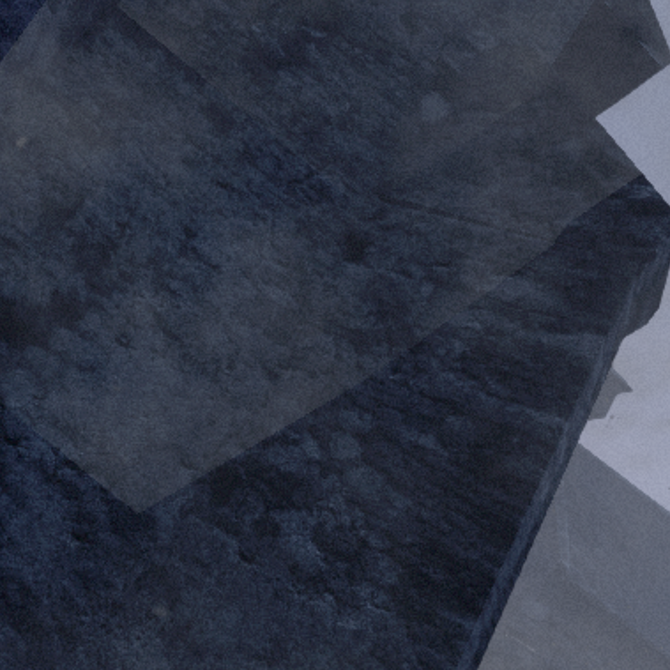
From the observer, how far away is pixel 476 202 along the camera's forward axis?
325cm

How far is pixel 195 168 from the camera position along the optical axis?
3170mm

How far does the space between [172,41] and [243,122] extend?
0.66 metres

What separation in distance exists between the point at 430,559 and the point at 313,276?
1.61 m

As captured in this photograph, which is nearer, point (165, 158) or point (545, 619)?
point (165, 158)

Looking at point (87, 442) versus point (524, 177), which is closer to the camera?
point (87, 442)

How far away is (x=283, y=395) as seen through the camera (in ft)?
9.54

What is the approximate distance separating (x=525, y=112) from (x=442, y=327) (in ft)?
5.07

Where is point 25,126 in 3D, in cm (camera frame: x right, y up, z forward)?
(-171, 116, 290)

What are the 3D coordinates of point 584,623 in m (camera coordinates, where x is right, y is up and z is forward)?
(7.35, -8.70, 18.49)

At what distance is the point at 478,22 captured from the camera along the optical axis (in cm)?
404

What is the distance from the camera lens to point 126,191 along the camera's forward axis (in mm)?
3012

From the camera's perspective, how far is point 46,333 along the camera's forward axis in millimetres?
2728

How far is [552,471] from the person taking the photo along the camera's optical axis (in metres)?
2.63

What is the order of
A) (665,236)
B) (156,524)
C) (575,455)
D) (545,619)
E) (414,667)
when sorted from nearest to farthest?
1. (414,667)
2. (156,524)
3. (665,236)
4. (545,619)
5. (575,455)

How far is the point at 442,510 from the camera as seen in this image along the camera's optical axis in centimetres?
244

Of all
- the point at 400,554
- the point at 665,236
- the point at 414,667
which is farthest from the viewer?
the point at 665,236

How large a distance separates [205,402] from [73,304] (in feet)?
2.84

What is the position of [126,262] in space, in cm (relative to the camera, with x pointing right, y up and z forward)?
(-114, 39, 293)

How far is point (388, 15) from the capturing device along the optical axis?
12.5 ft

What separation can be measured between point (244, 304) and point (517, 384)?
4.66 ft

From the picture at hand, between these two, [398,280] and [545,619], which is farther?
[545,619]

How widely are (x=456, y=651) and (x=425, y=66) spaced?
336cm
